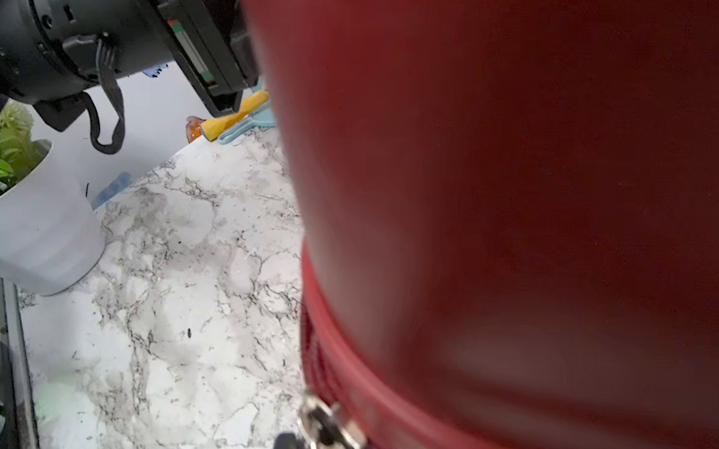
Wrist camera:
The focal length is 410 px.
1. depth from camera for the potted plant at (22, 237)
32 cm.
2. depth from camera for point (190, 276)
35 cm.
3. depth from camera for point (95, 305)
35 cm.
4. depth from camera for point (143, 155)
55 cm.
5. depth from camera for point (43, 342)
33 cm.
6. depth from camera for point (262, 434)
23 cm.
